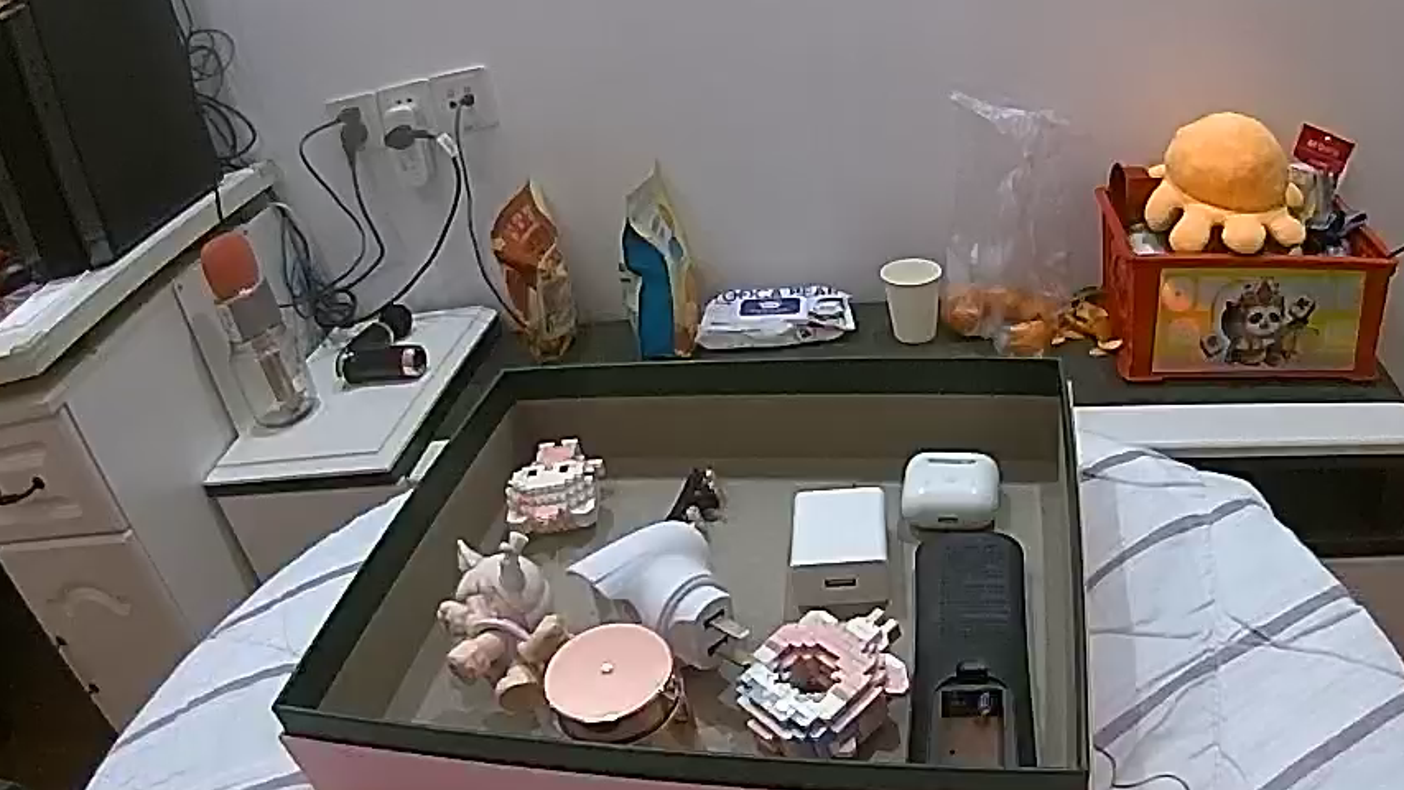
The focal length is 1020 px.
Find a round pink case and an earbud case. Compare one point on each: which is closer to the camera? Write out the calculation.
Round pink case: at (614, 680), depth ≈ 32.9 cm
Earbud case: at (952, 484), depth ≈ 43.8 cm
Comparison: 32.9 < 43.8
Closer: round pink case
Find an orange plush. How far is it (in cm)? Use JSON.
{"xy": [1223, 171], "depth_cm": 97.6}
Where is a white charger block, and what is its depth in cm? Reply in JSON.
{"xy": [838, 540], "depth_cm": 41.6}
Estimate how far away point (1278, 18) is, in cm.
100.4
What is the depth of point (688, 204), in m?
1.28
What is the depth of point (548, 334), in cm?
131.0
